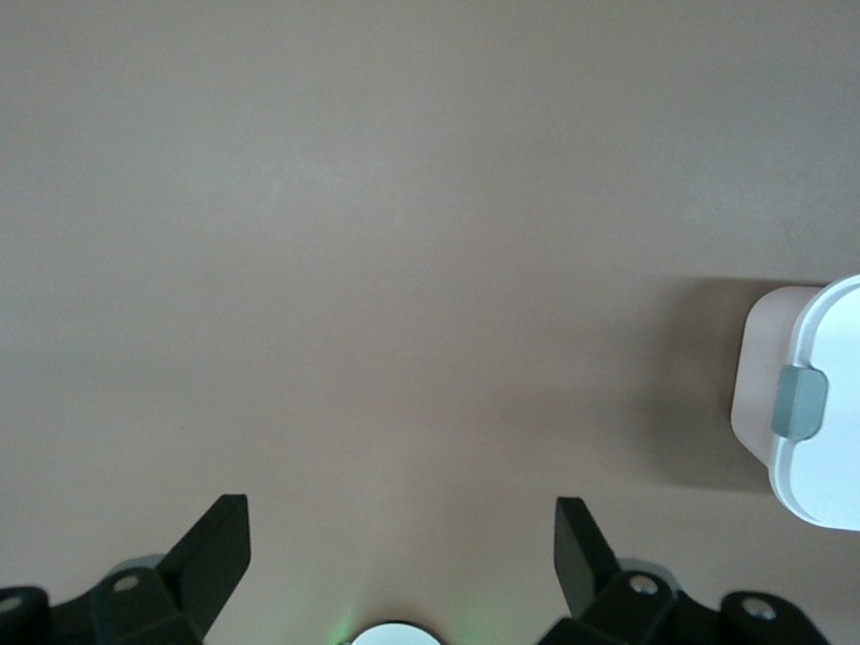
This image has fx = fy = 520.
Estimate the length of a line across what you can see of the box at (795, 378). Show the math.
Real size: about 21.7 cm
Opposite edges: (795, 288), (795, 513)
Apparent size = 513 - 288 = 225 px
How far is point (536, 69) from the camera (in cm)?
57.0
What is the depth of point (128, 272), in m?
0.635
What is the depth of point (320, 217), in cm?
61.0
